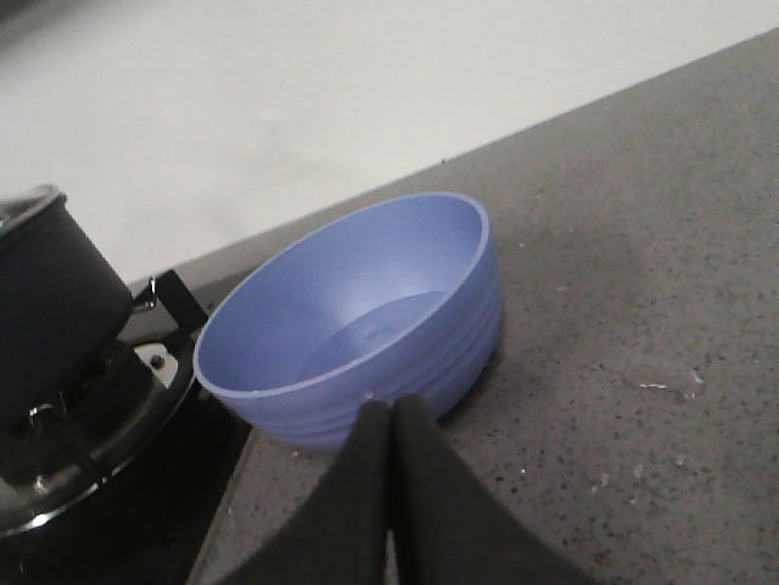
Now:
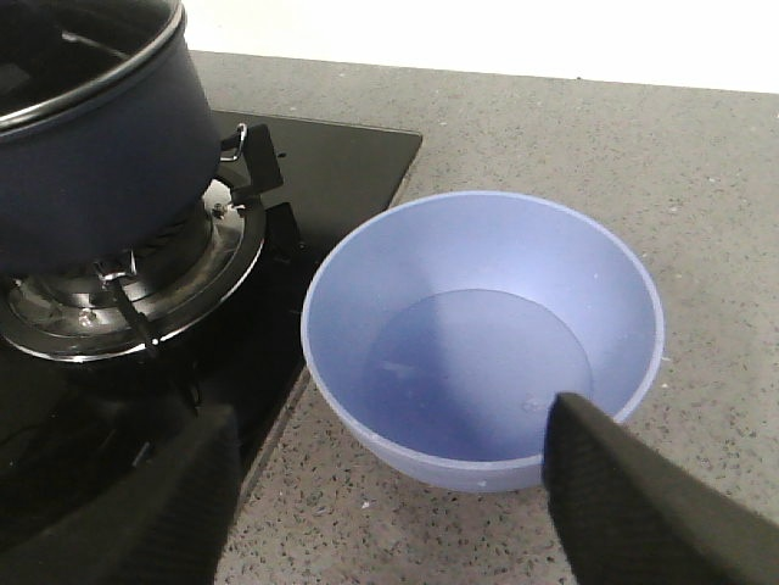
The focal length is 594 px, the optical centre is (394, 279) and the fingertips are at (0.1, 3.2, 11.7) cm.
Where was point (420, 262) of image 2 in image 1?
[317, 302]
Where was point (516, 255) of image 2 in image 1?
[394, 259]
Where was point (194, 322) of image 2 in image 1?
[139, 450]
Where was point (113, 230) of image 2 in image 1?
[35, 376]
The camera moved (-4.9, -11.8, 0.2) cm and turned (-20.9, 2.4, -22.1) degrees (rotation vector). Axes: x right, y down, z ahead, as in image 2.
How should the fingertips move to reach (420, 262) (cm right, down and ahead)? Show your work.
Same point in image 1: (317, 302)
Lens distortion: small
Corrected for the turn = (317, 302) rotated by (20.9, -2.4, 22.1) degrees = (327, 44)
Shift in y = 44 - 262 = -218 px
Pixels from centre = 44 - 279 = -235 px
Depth = (focal length · move down - pixels from centre · move ahead) / shift = (594 · (-11.8) - (-235) · 0.2) / (-218) = (-7009.2 - (-47)) / (-218) = -6962.2 / (-218) = 31.9 cm
Right of the camera = (x - centre x) · depth / focal length = (420 - 394) · 31.9 / 594 = 1.4 cm
Down from the camera = (y - centre y) · depth / focal length = (262 - 279) · 31.9 / 594 = -0.9 cm
From the fingertips = (right, down, depth) - fingertips = (1.4, -0.9, 31.9) - (0.1, 3.2, 11.7) = (1.3, -4.1, 20.2) cm
Would closing now pinch that exact spot? no
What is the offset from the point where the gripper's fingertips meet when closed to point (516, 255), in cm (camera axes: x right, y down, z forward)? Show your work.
Same point in image 1: (394, 259)
Lens distortion: small
Corrected for the turn = (394, 259) rotated by (20.9, -2.4, 22.1) degrees = (421, 31)
Shift in y = 31 - 255 = -224 px
Pixels from centre = 31 - 279 = -248 px
Depth = (focal length · move down - pixels from centre · move ahead) / shift = (594 · (-11.8) - (-248) · 0.2) / (-224) = (-7009.2 - (-49.6)) / (-224) = -6959.6 / (-224) = 31.1 cm
Right of the camera = (x - centre x) · depth / focal length = (516 - 394) · 31.1 / 594 = 6.4 cm
Down from the camera = (y - centre y) · depth / focal length = (255 - 279) · 31.1 / 594 = -1.3 cm
From the fingertips = (right, down, depth) - fingertips = (6.4, -1.3, 31.1) - (0.1, 3.2, 11.7) = (6.3, -4.5, 19.4) cm
Would closing now pinch that exact spot? no
